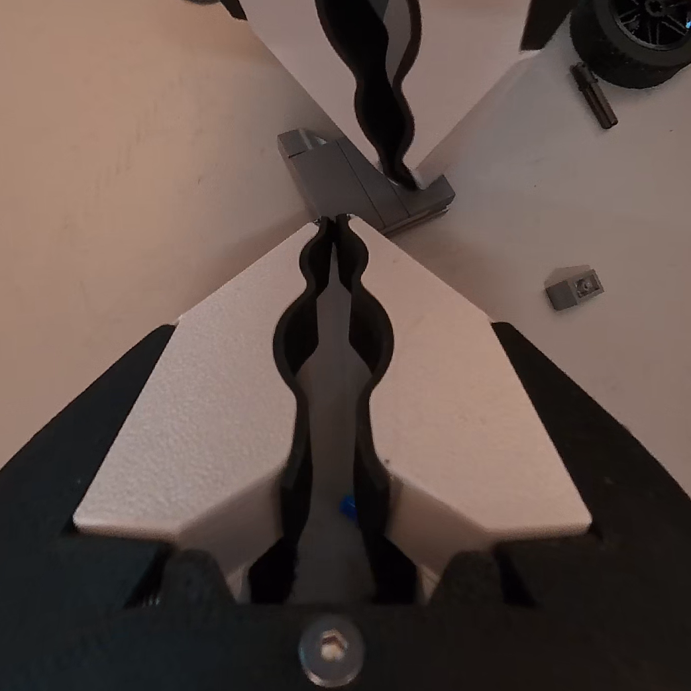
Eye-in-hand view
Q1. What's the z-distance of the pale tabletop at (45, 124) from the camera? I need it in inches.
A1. roughly 6.0 inches

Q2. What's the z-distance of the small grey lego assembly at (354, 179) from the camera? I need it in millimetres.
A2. roughly 156 millimetres

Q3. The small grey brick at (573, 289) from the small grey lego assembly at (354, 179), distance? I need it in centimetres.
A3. roughly 7.3 centimetres

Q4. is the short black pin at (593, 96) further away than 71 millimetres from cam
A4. yes

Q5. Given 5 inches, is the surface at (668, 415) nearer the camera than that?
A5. no

